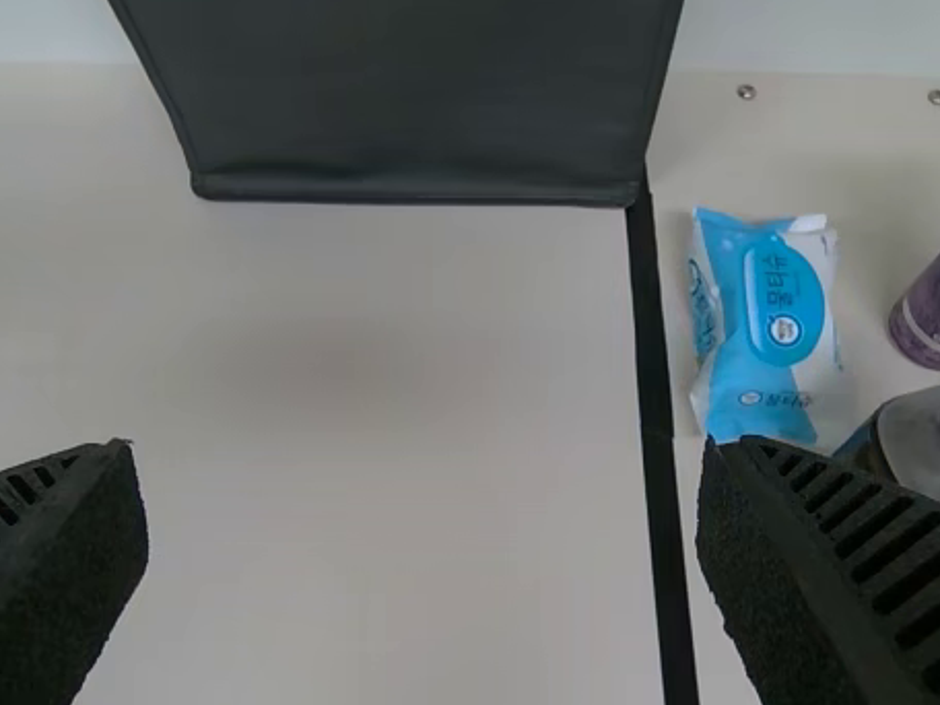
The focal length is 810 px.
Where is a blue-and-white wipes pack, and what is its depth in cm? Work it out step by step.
Location: (759, 277)
Edges: (696, 328), (834, 326)
Apparent size = √((834 − 696)² + (328 − 326)²) = 138 px
Real size ≈ 7.6 cm
Depth = focal length × real size / apparent size = 810 × 7.6 / 138 = 44.6 cm
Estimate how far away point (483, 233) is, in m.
0.533
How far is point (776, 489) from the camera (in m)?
0.096
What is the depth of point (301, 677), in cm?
41.4
